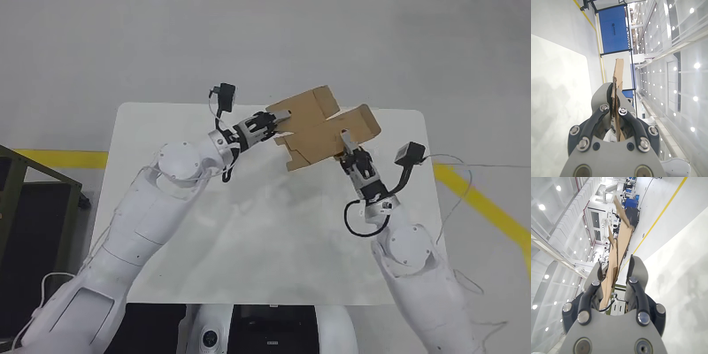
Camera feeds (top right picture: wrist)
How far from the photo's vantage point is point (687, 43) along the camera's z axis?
3431mm

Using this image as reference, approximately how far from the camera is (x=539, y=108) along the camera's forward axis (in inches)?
8.97

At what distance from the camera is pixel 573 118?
392 mm

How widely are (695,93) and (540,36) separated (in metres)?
5.008

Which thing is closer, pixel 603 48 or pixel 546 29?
pixel 546 29

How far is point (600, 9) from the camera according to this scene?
2.721 m

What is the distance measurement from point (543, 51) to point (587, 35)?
2203mm

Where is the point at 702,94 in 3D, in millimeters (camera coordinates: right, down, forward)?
(3326, 221, 3171)

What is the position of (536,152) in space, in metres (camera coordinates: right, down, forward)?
(-0.248, 0.194, 0.197)

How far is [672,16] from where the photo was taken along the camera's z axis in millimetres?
3836

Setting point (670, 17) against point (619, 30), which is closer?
point (619, 30)

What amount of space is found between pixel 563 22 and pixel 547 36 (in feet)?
1.633

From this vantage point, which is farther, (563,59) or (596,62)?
(596,62)

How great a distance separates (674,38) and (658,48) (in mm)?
1162

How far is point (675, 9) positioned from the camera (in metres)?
3.527

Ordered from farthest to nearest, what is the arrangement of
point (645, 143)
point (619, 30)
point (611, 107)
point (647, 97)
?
1. point (647, 97)
2. point (619, 30)
3. point (611, 107)
4. point (645, 143)

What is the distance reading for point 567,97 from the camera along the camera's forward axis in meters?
0.359

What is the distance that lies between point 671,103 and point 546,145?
573.1 centimetres

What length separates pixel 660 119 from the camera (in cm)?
559.5

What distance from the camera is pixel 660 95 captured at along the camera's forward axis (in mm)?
5737

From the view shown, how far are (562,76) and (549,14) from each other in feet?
4.050

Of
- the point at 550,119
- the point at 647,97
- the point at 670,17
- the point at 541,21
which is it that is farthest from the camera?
the point at 647,97

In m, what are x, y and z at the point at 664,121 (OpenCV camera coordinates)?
(2.979, 2.159, 5.284)
